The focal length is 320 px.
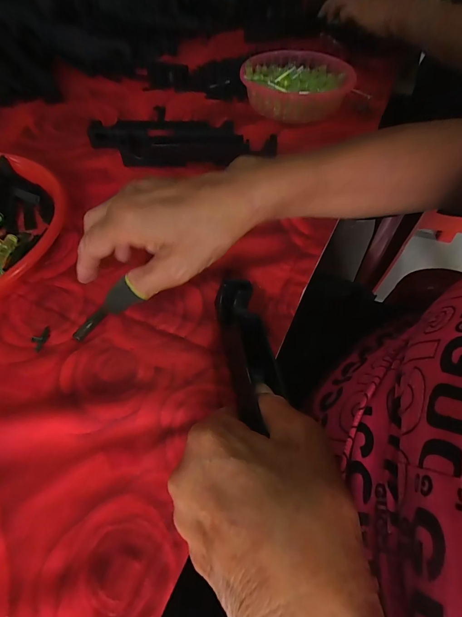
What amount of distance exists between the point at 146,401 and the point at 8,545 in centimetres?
10.7

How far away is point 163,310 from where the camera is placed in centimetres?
27.6

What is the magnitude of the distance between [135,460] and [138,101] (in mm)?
557

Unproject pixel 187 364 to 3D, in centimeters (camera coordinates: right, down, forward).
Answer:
(-3.4, 4.4, 24.8)

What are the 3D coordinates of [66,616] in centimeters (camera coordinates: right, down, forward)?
(-8.6, 16.0, 16.4)

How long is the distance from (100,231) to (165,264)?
0.049 meters

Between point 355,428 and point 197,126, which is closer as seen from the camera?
point 355,428

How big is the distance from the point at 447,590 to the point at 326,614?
0.160 feet

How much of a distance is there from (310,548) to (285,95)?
0.492 m

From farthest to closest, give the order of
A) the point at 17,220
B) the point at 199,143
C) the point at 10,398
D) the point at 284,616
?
the point at 199,143 → the point at 17,220 → the point at 10,398 → the point at 284,616

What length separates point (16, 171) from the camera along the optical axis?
1.221ft

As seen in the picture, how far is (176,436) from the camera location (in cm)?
21.6

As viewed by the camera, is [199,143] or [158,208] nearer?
[158,208]

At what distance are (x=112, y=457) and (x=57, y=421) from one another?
47mm

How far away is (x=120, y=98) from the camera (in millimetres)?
536

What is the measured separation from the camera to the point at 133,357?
0.821ft

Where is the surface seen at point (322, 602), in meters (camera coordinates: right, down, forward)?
(0.030, 0.096, 0.103)

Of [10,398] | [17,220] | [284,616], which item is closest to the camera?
[284,616]

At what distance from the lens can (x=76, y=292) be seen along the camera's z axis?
28.7 cm

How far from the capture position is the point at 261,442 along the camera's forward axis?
0.498 feet

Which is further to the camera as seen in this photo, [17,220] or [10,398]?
[17,220]

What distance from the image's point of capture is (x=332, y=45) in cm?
64.3

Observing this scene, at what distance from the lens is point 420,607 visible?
0.123 m
